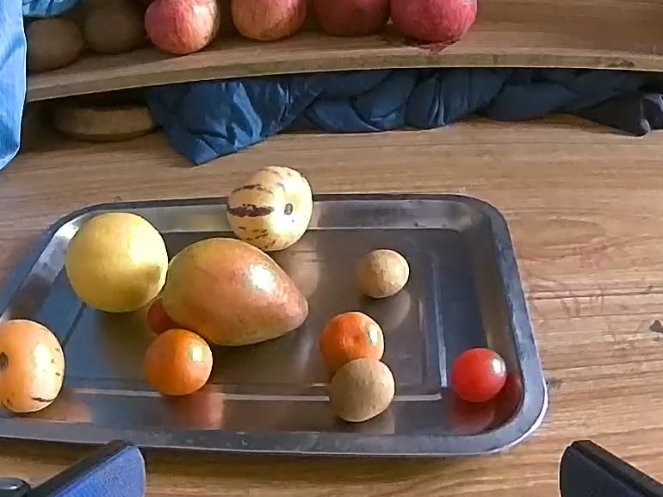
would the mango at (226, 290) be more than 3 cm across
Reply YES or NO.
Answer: YES
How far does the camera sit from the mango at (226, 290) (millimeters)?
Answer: 291 mm
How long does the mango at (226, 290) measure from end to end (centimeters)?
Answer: 6.9 cm
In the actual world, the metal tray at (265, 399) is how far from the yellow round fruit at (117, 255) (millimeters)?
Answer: 111 mm
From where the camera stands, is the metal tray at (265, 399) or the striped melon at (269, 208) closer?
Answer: the metal tray
